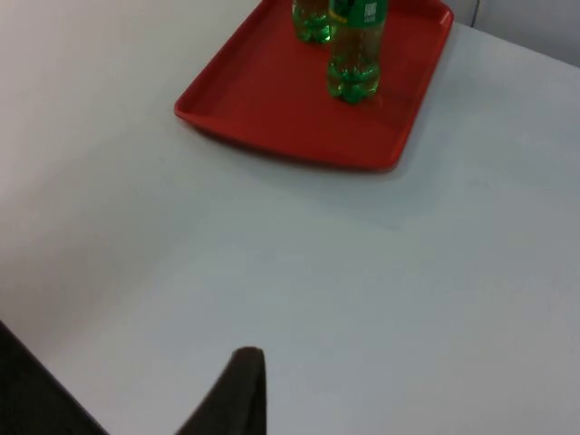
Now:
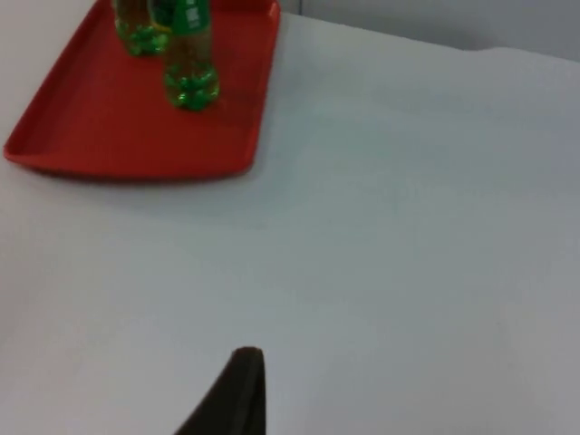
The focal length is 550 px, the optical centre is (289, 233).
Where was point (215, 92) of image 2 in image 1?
[373, 89]
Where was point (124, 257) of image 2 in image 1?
[259, 225]
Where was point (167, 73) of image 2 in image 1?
[333, 63]
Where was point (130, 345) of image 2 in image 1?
[250, 305]
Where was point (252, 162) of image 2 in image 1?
[395, 162]
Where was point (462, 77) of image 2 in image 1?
out of view
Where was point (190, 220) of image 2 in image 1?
[325, 205]
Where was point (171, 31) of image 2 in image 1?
[346, 22]
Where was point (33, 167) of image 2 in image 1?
[196, 127]
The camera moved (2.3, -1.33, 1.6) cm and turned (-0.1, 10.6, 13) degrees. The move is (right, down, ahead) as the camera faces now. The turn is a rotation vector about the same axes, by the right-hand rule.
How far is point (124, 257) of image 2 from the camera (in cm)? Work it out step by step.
Same point in image 1: (259, 225)
Lens distortion: small
With the camera's turn undone = (259, 225) rotated by (0.1, -10.6, -13) degrees = (154, 243)
Disparity in x = 154 − 124 = 30 px
Pixels from centre = 154 − 289 = -135 px
Depth = (focal length × move right − pixels from centre × move ahead) / disparity = (550 × 2.3 − (-135) × 1.6) / 30 = (1265 − (-216)) / 30 = 1481 / 30 = 49.4 cm
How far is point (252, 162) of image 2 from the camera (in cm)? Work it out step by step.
Same point in image 1: (395, 162)
Lens distortion: small
With the camera's turn undone = (395, 162) rotated by (0.1, -10.6, -13) degrees = (274, 152)
Disparity in x = 274 − 252 = 22 px
Pixels from centre = 274 − 289 = -15 px
Depth = (focal length × move right − pixels from centre × move ahead) / disparity = (550 × 2.3 − (-15) × 1.6) / 22 = (1265 − (-24)) / 22 = 1289 / 22 = 58.6 cm
